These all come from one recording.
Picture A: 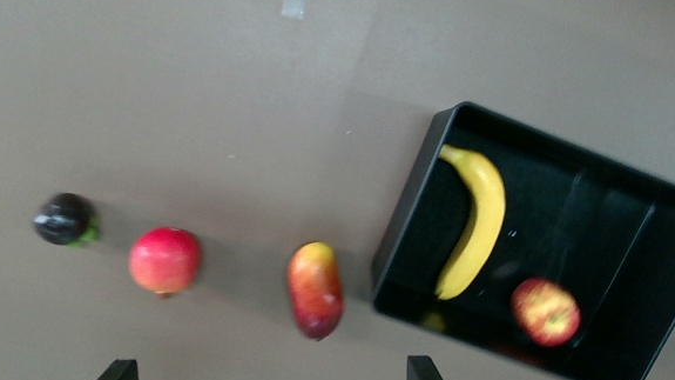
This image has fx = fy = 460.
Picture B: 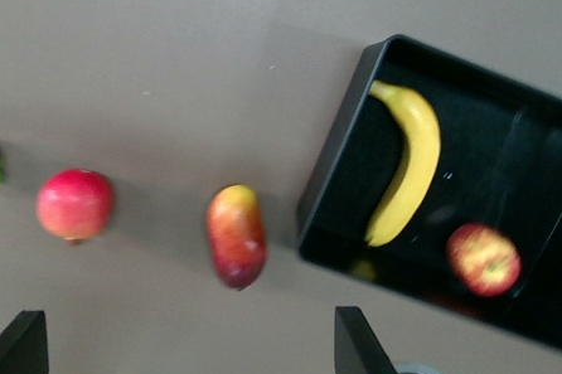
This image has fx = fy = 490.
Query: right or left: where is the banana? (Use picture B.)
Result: right
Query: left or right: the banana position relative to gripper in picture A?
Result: right
